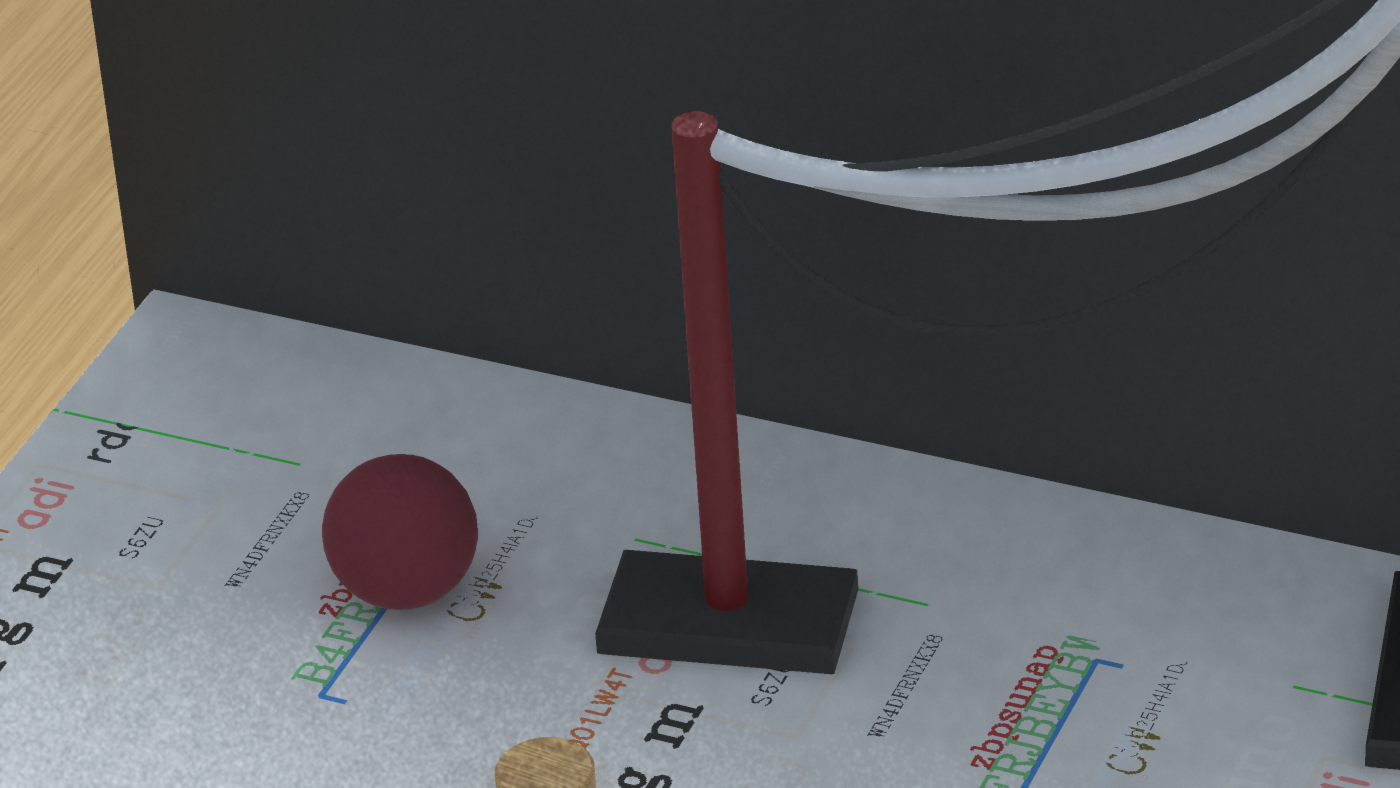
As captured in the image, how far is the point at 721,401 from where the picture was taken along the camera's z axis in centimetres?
230.6

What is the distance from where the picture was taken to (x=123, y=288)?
161.51 inches

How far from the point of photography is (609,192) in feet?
8.073

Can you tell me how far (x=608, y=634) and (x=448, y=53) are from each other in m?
0.274

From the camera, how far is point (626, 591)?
7.829 ft

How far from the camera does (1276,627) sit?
93.17 inches

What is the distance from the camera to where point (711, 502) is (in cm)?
233.8

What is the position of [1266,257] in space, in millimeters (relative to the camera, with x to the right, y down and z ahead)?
(236, -57, 2335)

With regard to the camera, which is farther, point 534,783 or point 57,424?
point 57,424

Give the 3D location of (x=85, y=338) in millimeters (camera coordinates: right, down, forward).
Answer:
(-445, -40, 4055)

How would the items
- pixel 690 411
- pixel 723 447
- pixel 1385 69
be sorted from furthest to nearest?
pixel 690 411
pixel 723 447
pixel 1385 69

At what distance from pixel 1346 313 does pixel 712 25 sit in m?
0.295

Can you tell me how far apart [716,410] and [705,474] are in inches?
1.37

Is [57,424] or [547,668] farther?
[57,424]

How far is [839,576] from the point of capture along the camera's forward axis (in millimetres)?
2386

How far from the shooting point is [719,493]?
7.657 ft

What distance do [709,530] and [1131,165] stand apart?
268 millimetres
